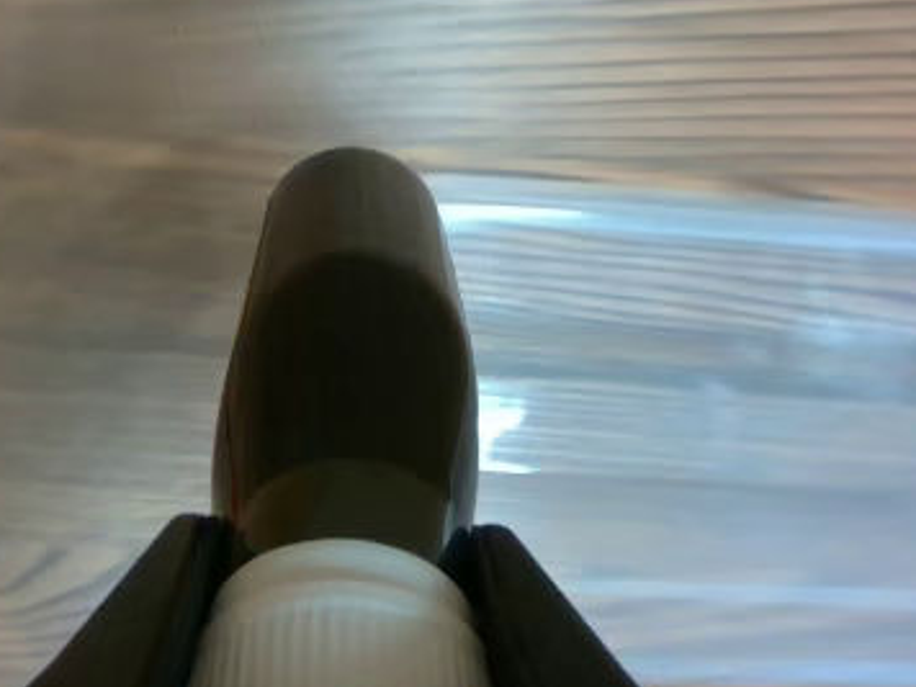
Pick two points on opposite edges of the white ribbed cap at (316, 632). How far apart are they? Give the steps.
Physical size ≈ 2.4 cm
Edge pixels: (204, 632), (474, 632)
Apparent size = 474 - 204 = 270 px
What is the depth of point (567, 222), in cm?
29.6
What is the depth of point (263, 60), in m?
0.275
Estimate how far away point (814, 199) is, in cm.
30.0
